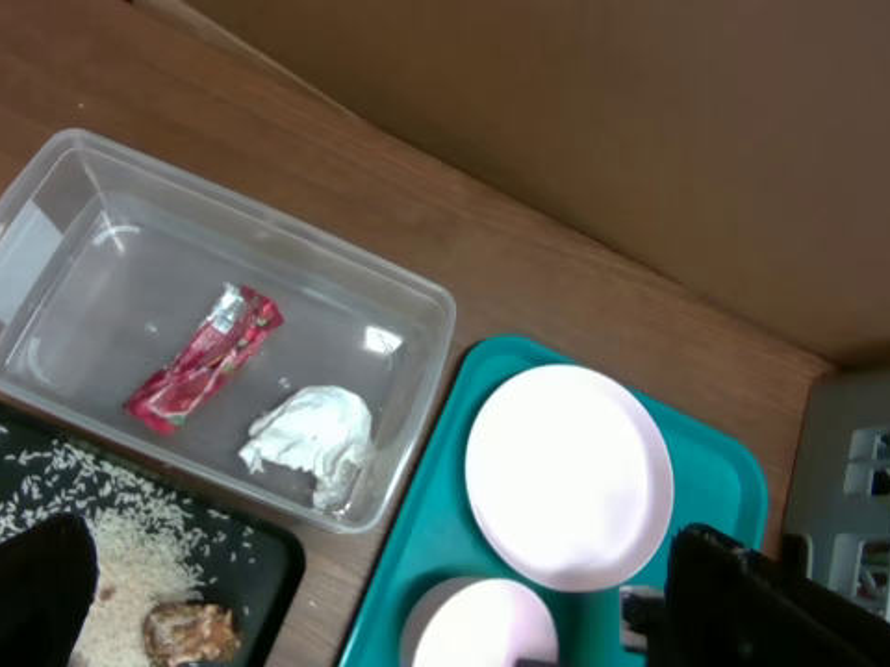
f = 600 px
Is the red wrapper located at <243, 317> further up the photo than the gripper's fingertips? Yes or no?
yes
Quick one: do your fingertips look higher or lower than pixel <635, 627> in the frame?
higher
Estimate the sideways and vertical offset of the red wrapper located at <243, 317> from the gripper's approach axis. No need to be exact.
left: 11 cm and down: 13 cm
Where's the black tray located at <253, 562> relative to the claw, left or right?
left
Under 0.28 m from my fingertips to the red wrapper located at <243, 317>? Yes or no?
no
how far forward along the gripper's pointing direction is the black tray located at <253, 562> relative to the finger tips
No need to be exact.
approx. 27 cm
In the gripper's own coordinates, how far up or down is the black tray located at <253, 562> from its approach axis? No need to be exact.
down: 29 cm
